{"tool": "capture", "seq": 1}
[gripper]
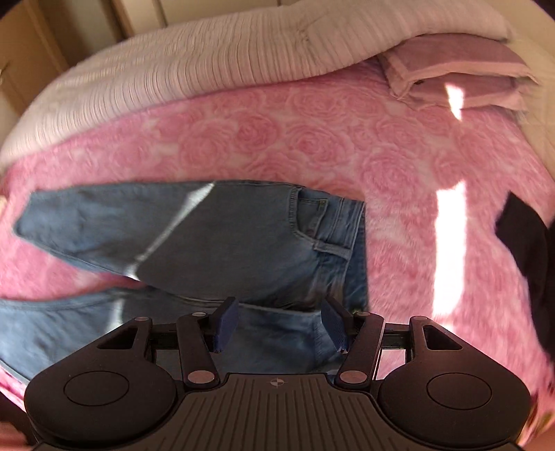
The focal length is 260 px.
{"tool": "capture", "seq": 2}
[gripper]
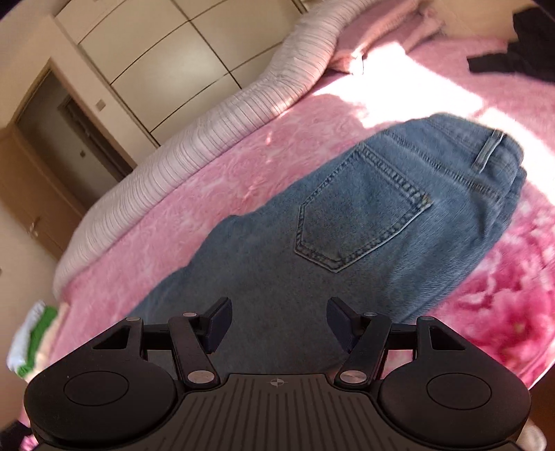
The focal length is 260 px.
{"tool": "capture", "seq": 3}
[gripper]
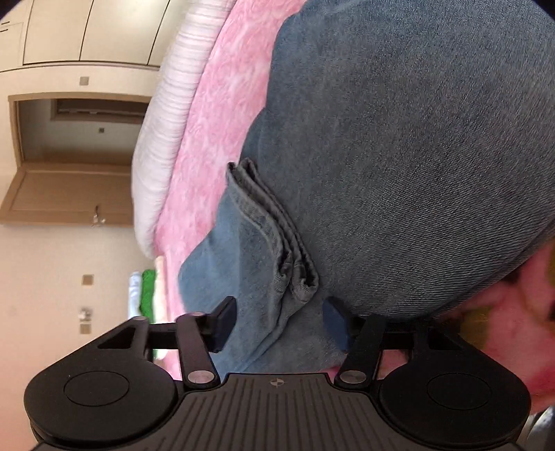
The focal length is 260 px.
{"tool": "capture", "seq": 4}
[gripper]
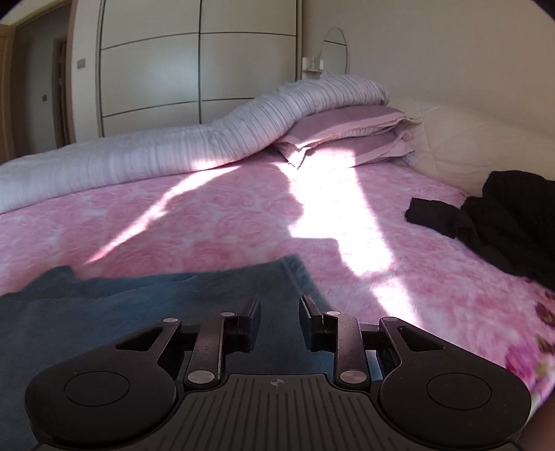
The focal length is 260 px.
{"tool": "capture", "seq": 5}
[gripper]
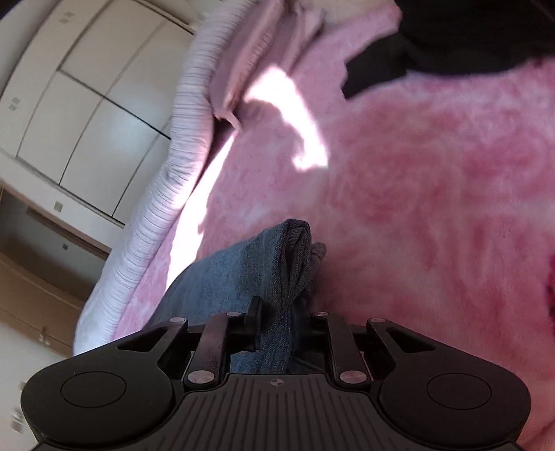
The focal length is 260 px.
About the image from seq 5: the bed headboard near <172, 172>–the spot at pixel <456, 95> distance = 71 centimeters
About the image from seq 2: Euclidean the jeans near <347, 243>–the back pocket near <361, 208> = 4 centimeters
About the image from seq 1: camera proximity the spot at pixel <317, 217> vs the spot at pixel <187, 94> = the spot at pixel <317, 217>
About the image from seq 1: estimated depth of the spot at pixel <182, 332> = 8 centimeters
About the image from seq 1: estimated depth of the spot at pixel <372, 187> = 40 centimeters
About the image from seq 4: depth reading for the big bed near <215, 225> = 43 centimeters
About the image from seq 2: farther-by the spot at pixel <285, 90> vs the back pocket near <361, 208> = 46 centimeters
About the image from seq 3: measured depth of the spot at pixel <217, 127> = 36 centimeters
